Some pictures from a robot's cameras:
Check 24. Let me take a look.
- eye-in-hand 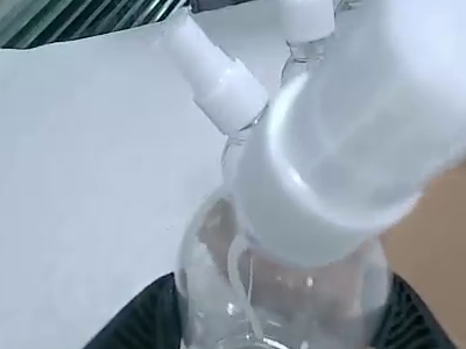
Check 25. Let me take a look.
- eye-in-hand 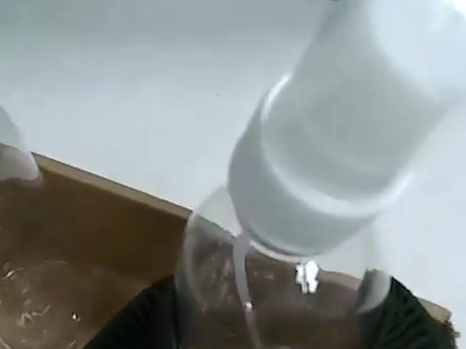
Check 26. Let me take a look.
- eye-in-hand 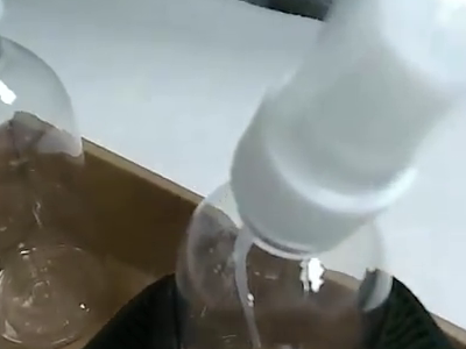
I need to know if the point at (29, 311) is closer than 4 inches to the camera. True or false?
false
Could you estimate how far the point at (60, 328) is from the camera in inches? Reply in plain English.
6.4 inches, roughly.
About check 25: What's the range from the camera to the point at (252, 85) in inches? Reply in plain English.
It's about 10.0 inches away.
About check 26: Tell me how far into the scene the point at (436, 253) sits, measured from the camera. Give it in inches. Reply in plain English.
7.5 inches or so.
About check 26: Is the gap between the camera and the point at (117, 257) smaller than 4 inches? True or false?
false
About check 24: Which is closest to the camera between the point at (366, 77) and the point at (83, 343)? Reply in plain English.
I'd say the point at (366, 77).
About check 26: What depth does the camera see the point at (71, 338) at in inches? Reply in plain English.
Roughly 6.3 inches from the viewpoint.
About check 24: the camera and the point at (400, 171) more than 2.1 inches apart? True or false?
true
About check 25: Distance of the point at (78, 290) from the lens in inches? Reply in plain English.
It's about 7.3 inches away.
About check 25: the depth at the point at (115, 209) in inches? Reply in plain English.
Roughly 6.4 inches.
